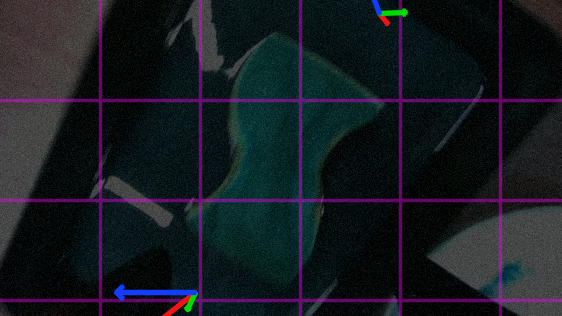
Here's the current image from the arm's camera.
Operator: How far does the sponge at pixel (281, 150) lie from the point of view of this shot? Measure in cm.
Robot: 14.1
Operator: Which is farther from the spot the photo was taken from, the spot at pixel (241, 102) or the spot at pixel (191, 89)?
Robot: spot at pixel (191, 89)
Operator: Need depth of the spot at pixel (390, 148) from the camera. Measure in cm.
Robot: 17.0
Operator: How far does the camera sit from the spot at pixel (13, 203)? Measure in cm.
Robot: 18.6
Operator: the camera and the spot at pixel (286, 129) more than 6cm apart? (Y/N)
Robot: Y
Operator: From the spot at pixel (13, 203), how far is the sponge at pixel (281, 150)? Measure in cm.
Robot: 18.6
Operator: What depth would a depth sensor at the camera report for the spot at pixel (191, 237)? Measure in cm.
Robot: 18.8
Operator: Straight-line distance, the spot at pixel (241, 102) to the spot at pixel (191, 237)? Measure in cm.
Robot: 10.3
